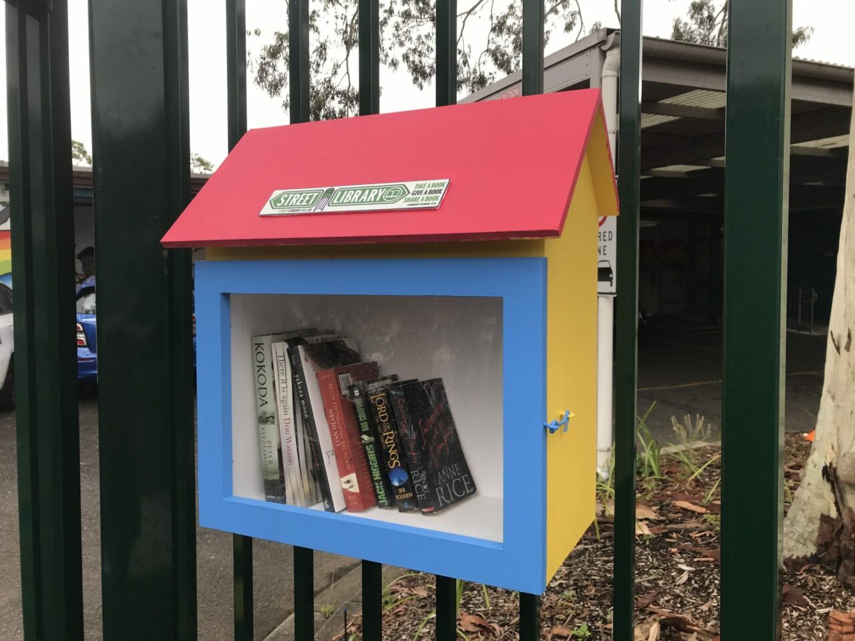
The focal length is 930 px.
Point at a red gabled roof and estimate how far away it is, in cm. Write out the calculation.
Pixel: (409, 144)
Edge pixels: (180, 216), (607, 151)
Apparent size = √((607 - 180)² + (216 - 151)²) = 432 px
Physical size ≈ 54.8 cm
Depth = focal length × physical size / apparent size = 930 × 54.8 / 432 = 118.0 cm
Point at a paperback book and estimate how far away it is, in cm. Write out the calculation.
Pixel: (315, 411)
Edge pixels: (315, 342), (327, 510)
Apparent size = √((327 - 315)² + (510 - 342)²) = 168 px
Physical size ≈ 23.6 cm
Depth = focal length × physical size / apparent size = 930 × 23.6 / 168 = 130.6 cm
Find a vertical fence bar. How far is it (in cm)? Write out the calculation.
Pixel: (446, 97)
Edge pixels: (446, 0), (446, 635)
Apparent size = 635 - 0 = 635 px
Physical size ≈ 90.7 cm
Depth = focal length × physical size / apparent size = 930 × 90.7 / 635 = 132.8 cm
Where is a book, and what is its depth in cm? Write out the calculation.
Pixel: (267, 416)
Edge pixels: (262, 336), (275, 502)
Apparent size = √((275 - 262)² + (502 - 336)²) = 167 px
Physical size ≈ 24.0 cm
Depth = focal length × physical size / apparent size = 930 × 24.0 / 167 = 133.7 cm
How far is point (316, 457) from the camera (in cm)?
130.6
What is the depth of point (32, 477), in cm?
153.4
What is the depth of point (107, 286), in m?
1.429
